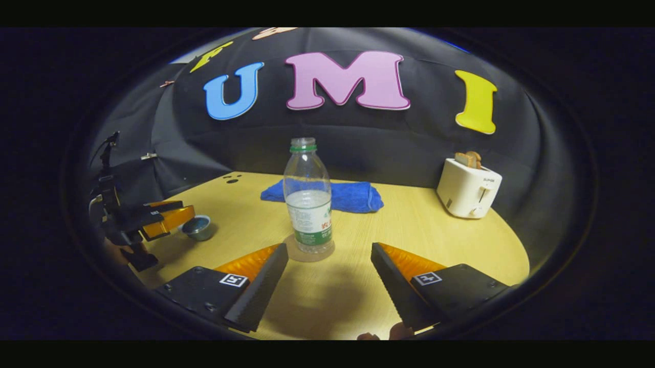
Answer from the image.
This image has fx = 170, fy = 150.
The z-distance from the camera to pixel (292, 188) is 19.6 centimeters.
Pixel (389, 241) appears at a camera distance of 28.2 centimeters.
The distance from pixel (300, 309) to pixel (287, 244) is 14.7 centimeters.
Along the camera's viewing axis, pixel (287, 244) is 27.8 centimeters out.
